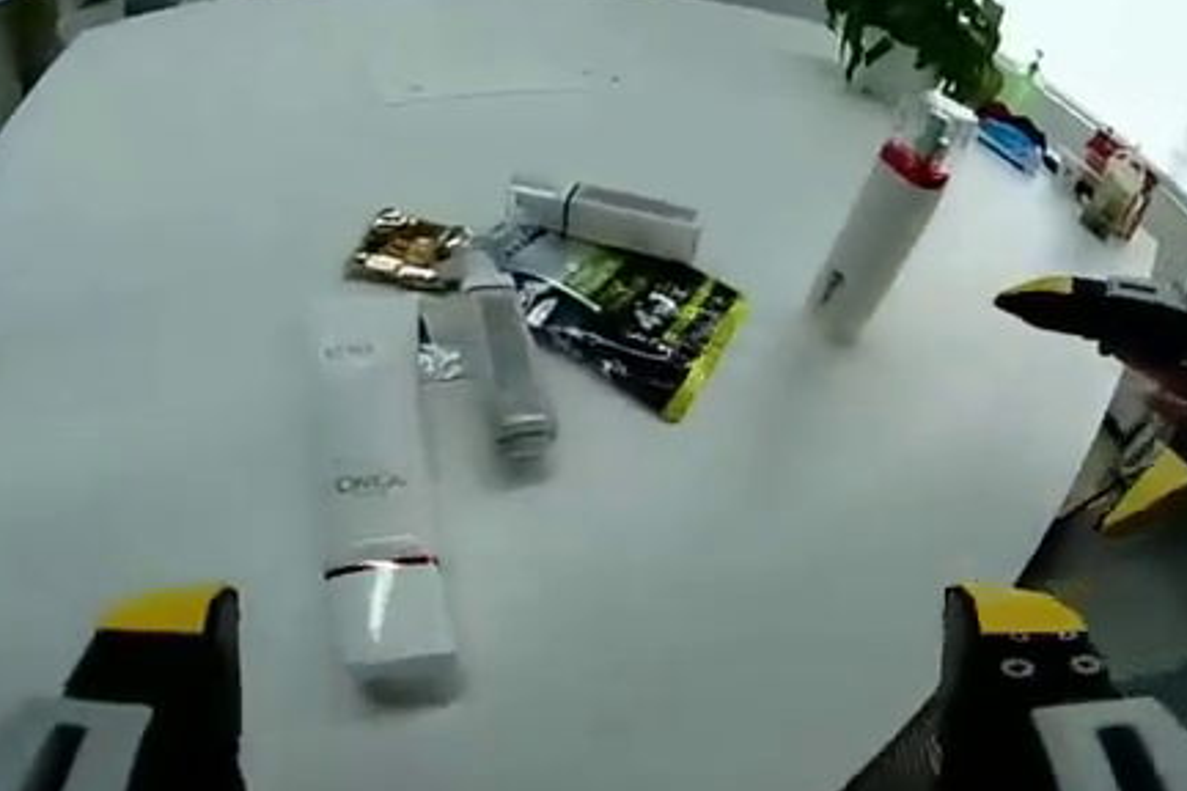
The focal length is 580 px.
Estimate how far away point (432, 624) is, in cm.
16.4
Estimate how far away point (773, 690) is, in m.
0.19
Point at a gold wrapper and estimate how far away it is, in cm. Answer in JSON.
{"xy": [410, 248], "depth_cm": 33.1}
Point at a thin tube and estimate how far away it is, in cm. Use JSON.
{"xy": [509, 377], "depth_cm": 24.2}
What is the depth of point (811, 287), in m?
0.39
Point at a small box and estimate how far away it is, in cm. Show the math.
Location: (597, 215)
Edge pixels: (512, 193), (696, 239)
Span in the image = √((696 − 512)² + (239 − 193)²) = 190 px
Real span ≈ 11.8 cm
Distance from the camera = focal length × real span ÷ span in the image = 580 × 11.8 ÷ 190 = 36.0 cm
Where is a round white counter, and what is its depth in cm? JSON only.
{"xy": [116, 226], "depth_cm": 29.5}
